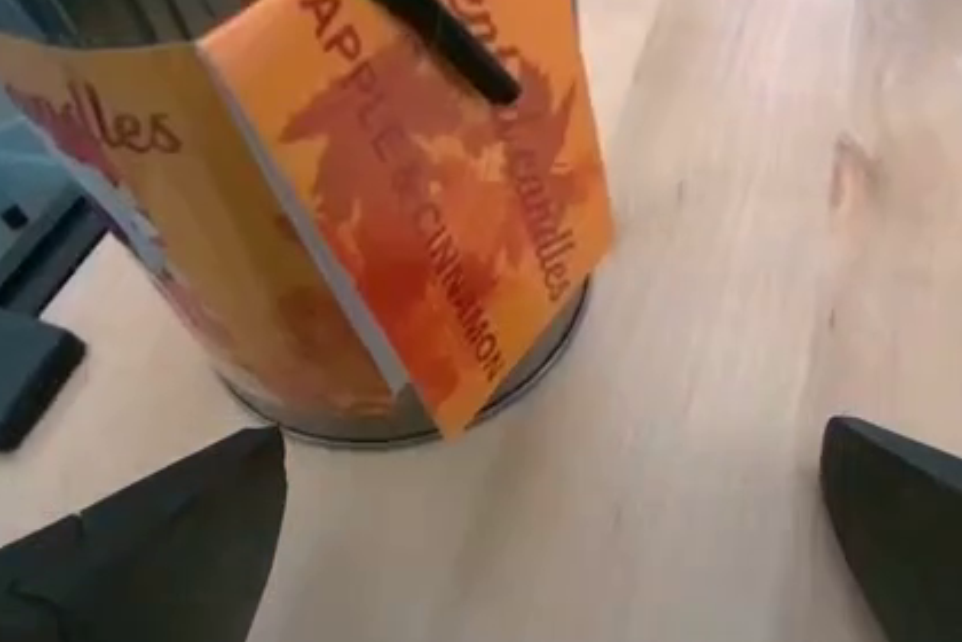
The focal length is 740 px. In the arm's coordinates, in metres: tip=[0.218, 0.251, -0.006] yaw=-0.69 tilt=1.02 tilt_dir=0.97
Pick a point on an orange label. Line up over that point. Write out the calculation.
Orange label: at (427, 179)
Where the gripper would land: (562, 448)
Error right in the picture ≈ -0.009 m
Error up in the picture ≈ -0.001 m
Picture right, in the arm's axes = (cos(yaw), sin(yaw)) = (cos(-0.69), sin(-0.69)) = (0.771, -0.637)
Picture up, in the arm's axes = (-sin(yaw), cos(yaw)) = (0.637, 0.771)
Move = error right × picture right + error up × picture up = -0.009 × (0.771, -0.637) + (-0.001) × (0.637, 0.771) = (-0.008, 0.005) m
Target = tip + move = (0.218, 0.251) + (-0.008, 0.005) = (0.210, 0.256) m
Distance to move = √((-0.008)² + 0.005²) = 0.009 m
Already lined up (within 0.02 m)? 0.009 < 0.02, so yes
